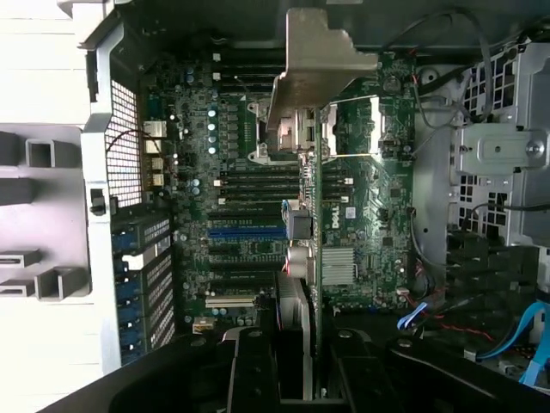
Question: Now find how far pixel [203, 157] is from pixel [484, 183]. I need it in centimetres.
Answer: 31.4

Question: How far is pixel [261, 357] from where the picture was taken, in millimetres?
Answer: 91

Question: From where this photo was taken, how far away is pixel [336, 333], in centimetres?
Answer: 11.2

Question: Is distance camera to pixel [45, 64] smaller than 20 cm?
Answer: No.

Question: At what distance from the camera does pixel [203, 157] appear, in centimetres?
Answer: 39.0

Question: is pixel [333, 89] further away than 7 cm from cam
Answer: Yes.

